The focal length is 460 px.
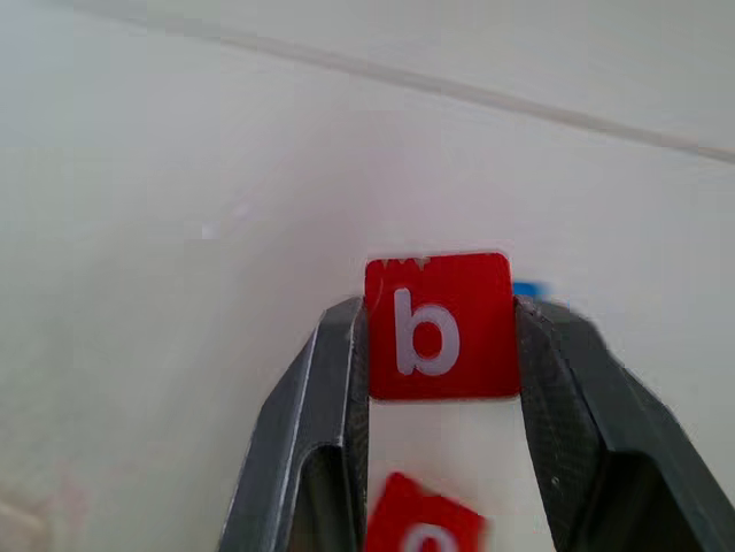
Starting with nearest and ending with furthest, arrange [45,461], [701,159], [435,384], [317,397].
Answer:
[317,397] → [435,384] → [45,461] → [701,159]

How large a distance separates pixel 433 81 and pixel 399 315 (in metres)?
0.126

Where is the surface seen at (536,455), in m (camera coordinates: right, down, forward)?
(0.031, 0.032, 0.080)

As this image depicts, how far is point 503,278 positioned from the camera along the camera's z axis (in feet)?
0.324

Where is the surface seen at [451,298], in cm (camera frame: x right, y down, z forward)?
(2.0, 0.5, 9.9)

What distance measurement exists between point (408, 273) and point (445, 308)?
11 mm

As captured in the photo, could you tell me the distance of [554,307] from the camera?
0.085m

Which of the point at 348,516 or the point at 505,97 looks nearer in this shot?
the point at 348,516

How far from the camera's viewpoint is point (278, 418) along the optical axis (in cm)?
6.6

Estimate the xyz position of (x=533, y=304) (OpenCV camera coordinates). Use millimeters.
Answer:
(34, 6, 90)

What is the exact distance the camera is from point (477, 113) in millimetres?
179

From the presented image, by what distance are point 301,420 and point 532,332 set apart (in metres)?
0.045

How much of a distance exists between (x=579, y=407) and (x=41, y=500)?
0.146 m

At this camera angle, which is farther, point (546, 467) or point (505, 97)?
point (505, 97)

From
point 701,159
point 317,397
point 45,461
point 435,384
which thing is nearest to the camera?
point 317,397

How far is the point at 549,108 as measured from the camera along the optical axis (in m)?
0.180

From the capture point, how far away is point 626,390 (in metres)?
0.063

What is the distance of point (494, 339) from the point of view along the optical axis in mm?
95

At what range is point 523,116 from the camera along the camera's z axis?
0.584ft

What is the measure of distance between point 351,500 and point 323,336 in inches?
1.04

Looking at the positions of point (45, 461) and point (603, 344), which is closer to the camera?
point (603, 344)

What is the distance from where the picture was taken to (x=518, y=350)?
0.300ft

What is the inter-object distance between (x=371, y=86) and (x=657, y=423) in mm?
162
